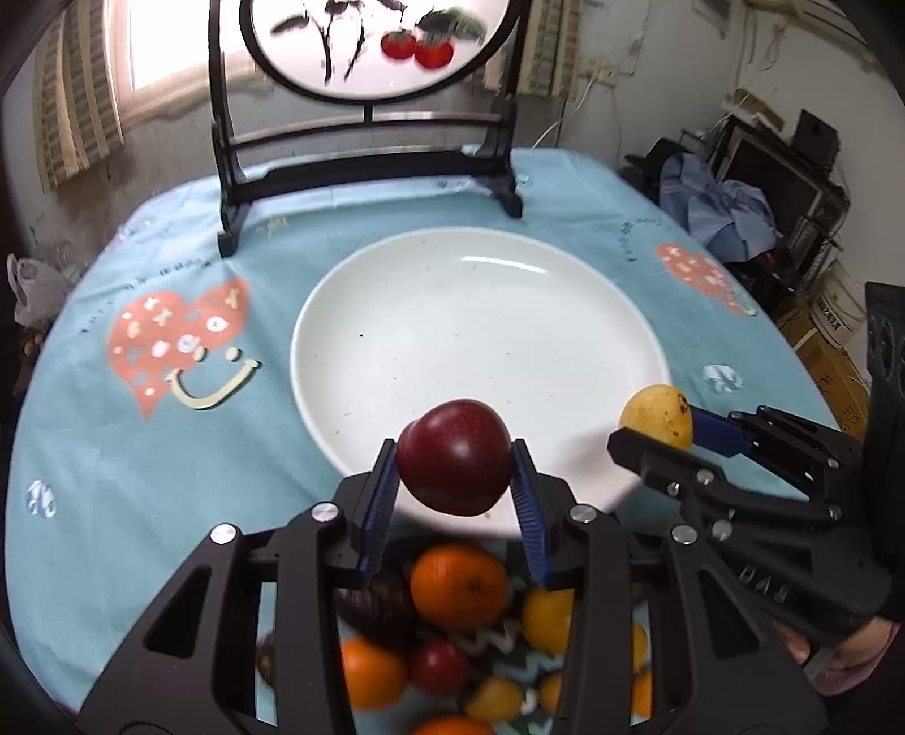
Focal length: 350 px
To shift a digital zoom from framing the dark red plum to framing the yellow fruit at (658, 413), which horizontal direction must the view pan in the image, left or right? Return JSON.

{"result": "right"}

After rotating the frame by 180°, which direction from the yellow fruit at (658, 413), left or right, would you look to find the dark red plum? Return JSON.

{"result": "right"}

